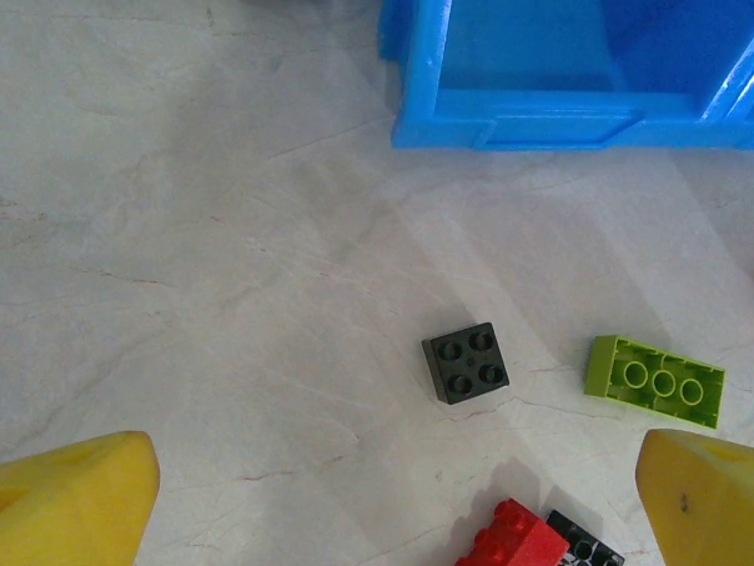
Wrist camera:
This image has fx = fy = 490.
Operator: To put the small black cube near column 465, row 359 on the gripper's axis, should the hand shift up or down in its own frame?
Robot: Move down.
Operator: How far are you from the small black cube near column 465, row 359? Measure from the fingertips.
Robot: Looks like 0.141 meters.
